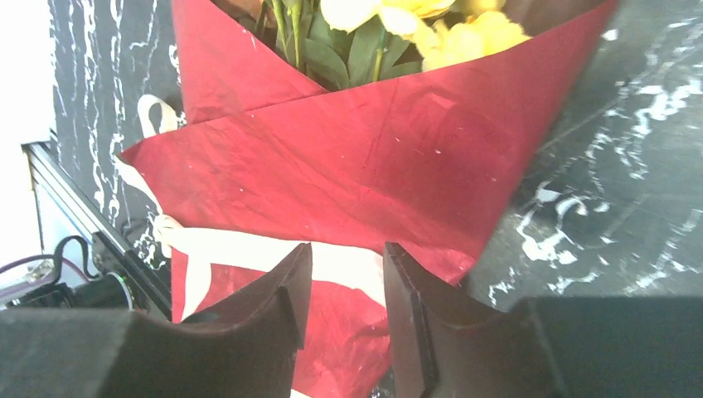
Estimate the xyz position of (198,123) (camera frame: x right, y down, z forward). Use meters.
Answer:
(-0.108, -0.055, 0.253)

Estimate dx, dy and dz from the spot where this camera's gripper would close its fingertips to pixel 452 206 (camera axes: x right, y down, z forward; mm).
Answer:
(56, -16, 22)

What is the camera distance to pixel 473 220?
0.172 m

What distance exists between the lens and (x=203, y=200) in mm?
286

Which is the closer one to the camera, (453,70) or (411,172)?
(453,70)

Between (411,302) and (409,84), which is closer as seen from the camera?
(411,302)

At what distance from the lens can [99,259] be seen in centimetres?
52.2

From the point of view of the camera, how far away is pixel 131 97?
1.219ft

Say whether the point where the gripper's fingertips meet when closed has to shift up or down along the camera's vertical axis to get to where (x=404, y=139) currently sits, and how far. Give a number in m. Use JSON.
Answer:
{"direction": "up", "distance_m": 0.046}

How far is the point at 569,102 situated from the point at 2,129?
755 millimetres

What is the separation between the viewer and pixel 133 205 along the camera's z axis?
0.435 m

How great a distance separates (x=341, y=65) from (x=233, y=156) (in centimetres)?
10.4

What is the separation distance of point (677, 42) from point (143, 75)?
0.396 metres

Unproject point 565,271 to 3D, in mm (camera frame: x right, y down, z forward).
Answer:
(110, 35, 184)

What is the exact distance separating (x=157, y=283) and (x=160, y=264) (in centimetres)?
4.4

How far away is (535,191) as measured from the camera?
0.182m

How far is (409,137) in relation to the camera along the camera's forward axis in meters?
0.159

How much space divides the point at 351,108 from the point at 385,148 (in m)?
0.024

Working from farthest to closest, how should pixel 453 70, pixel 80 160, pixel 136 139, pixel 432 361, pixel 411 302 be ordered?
1. pixel 80 160
2. pixel 136 139
3. pixel 453 70
4. pixel 411 302
5. pixel 432 361

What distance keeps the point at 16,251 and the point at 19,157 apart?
0.210 metres

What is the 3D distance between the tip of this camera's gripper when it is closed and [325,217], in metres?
0.081

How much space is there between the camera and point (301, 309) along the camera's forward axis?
0.112 metres

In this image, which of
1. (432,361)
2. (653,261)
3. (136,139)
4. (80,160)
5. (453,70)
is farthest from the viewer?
(80,160)

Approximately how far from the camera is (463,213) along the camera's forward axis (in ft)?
0.563

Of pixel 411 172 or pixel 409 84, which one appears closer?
pixel 409 84

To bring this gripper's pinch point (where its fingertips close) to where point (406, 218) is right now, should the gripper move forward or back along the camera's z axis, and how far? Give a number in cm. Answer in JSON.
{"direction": "forward", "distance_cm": 4.2}

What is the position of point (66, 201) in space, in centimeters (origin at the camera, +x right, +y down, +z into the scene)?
(-45.1, -0.2, 56.2)
